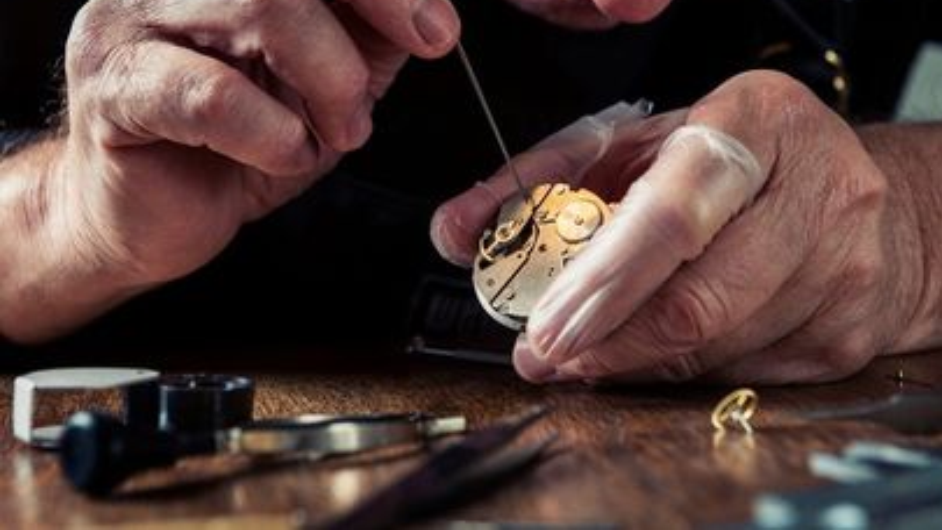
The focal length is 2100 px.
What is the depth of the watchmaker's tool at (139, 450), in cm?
40.8
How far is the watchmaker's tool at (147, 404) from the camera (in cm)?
43.8
